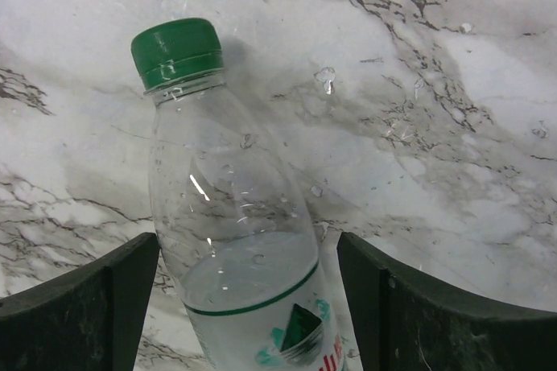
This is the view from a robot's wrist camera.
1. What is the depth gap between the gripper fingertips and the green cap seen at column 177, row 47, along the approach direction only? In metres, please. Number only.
0.037
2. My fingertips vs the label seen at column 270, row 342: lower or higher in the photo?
Higher
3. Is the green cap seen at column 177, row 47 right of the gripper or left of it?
left
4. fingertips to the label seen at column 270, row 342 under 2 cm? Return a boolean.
False
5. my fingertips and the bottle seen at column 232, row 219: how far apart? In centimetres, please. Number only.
2.1
